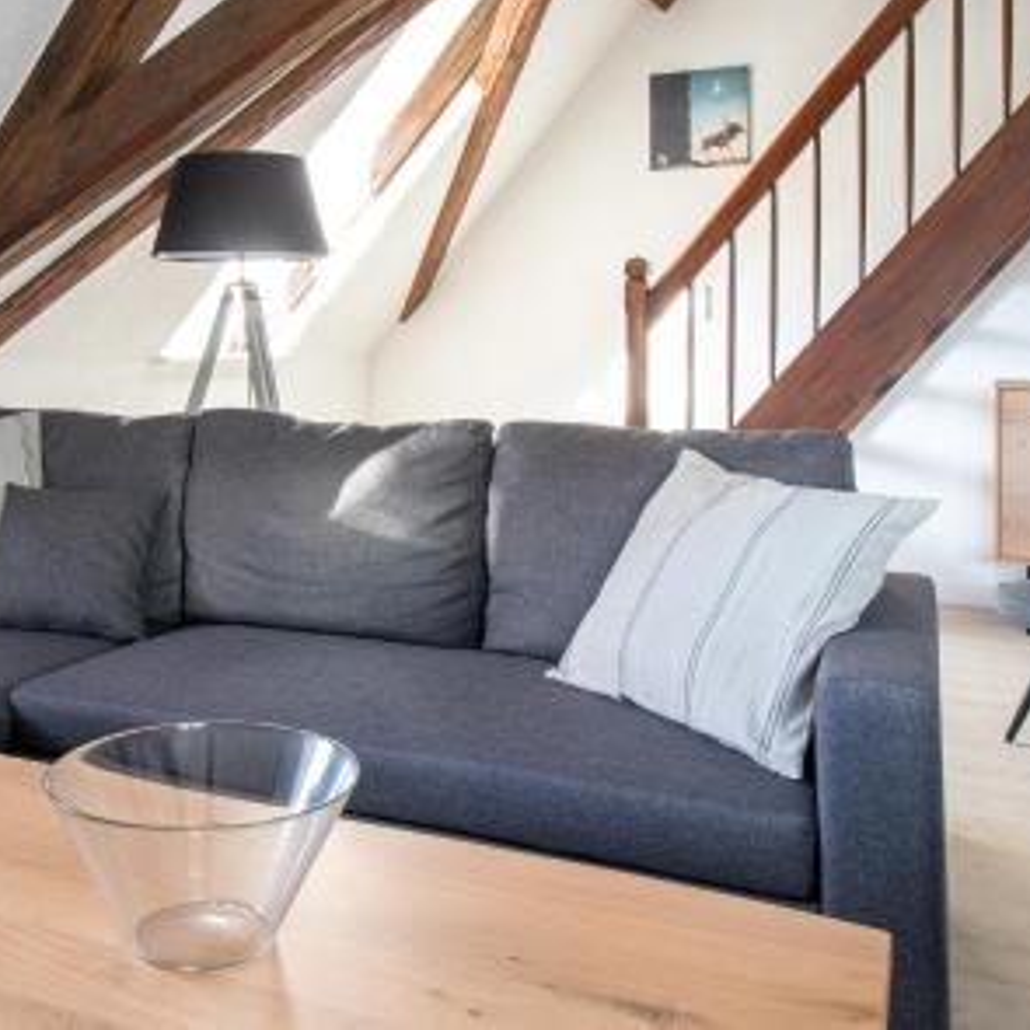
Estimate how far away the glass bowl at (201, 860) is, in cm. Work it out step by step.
Endpoints: (42, 780), (359, 778)
True size ≈ 28.1 cm
Size in pixels = √((359 - 42)² + (780 - 778)²) = 317 px
Focal length ≈ 1270 px
Distance = focal length · true size / size in pixels = 1270 · 28.1 / 317 = 112.6 cm
